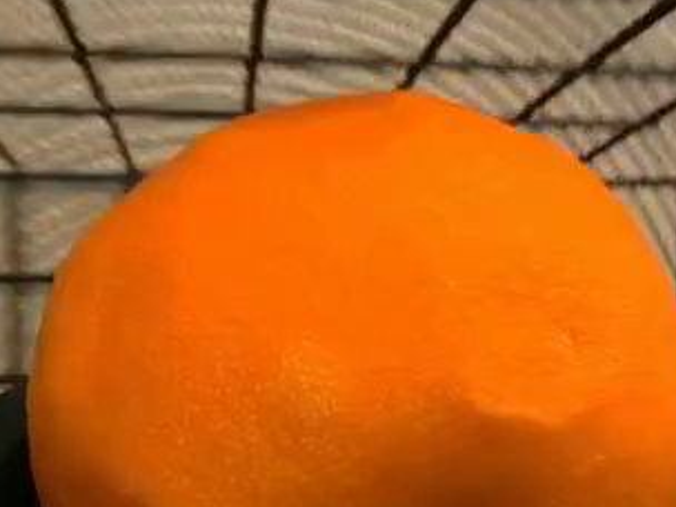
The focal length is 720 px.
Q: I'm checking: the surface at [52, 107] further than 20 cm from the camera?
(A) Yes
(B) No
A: (B) No
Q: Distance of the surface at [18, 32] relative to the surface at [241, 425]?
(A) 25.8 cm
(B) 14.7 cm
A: (B) 14.7 cm
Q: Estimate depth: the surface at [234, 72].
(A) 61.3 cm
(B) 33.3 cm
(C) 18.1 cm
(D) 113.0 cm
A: (C) 18.1 cm
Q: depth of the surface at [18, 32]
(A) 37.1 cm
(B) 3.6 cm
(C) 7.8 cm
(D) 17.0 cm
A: (D) 17.0 cm
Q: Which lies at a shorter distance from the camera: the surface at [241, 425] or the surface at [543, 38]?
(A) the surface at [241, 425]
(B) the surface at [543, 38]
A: (A) the surface at [241, 425]
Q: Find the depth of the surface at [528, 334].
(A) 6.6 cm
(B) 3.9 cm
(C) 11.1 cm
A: (A) 6.6 cm
